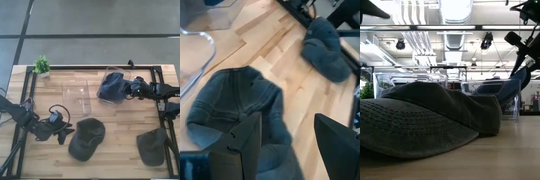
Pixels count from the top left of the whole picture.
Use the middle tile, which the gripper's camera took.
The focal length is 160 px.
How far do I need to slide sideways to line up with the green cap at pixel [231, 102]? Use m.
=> Estimate: 0.096 m to the left.
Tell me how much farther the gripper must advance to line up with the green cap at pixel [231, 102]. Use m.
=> Something like 0.193 m.
